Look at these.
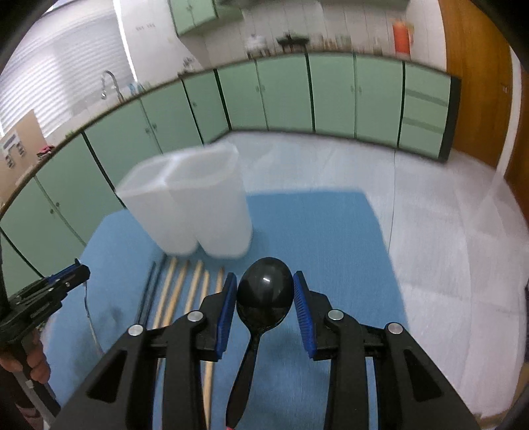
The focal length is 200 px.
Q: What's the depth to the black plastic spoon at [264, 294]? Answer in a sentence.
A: The black plastic spoon at [264, 294] appears at a camera distance of 104 millimeters.
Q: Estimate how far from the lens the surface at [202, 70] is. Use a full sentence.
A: The distance from the camera to the surface at [202, 70] comes out to 1408 millimeters.
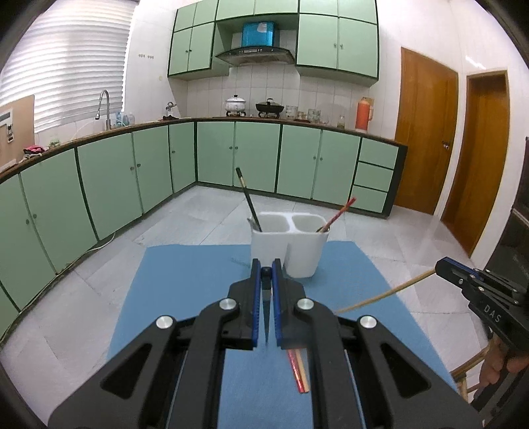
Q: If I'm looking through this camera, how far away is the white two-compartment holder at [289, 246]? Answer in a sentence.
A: The distance from the camera to the white two-compartment holder at [289, 246] comes out to 369 millimeters.
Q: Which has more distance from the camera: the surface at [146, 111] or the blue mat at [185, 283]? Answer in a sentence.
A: Of the blue mat at [185, 283] and the surface at [146, 111], the more remote from the camera is the surface at [146, 111].
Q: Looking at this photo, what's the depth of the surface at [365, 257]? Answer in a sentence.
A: The camera sees the surface at [365, 257] at a depth of 487 millimeters.
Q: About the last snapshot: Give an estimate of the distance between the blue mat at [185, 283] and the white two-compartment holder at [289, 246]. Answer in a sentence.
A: Measured in 3D, the distance from the blue mat at [185, 283] to the white two-compartment holder at [289, 246] is 220 millimeters.
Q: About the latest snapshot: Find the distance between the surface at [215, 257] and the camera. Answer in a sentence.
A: Seen from the camera, the surface at [215, 257] lies at a depth of 454 millimeters.
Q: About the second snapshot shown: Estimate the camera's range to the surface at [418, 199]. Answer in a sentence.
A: The z-distance from the camera to the surface at [418, 199] is 2066 millimeters.
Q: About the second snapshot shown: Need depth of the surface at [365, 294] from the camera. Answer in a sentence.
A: The surface at [365, 294] lies at roughly 372 millimeters from the camera.
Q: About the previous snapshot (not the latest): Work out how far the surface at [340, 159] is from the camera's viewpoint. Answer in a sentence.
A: Looking through the camera, the surface at [340, 159] is about 1304 millimeters away.
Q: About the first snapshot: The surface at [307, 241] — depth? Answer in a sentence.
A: Along the camera's viewing axis, the surface at [307, 241] is 260 millimeters out.
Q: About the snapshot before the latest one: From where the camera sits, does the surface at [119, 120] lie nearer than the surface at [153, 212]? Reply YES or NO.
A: NO.
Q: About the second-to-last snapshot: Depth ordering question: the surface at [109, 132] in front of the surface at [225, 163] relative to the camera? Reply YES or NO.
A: NO.
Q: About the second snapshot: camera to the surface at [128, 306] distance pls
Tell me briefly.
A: The surface at [128, 306] is at a depth of 293 millimeters.
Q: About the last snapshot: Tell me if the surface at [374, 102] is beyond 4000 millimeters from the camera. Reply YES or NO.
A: NO.
